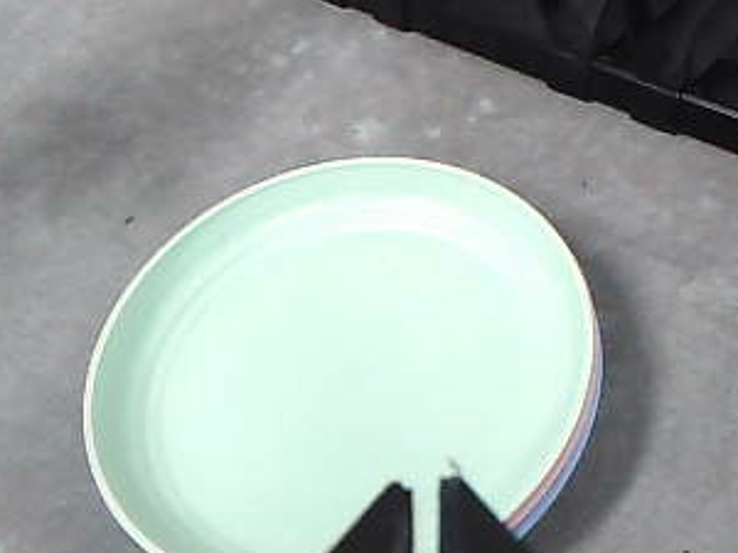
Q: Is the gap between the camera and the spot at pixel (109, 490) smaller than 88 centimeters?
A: Yes
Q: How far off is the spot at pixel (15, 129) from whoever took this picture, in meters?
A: 0.629 meters
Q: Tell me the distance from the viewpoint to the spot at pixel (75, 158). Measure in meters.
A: 0.601 meters
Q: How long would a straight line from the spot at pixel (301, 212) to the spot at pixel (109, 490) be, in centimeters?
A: 14.5 centimeters
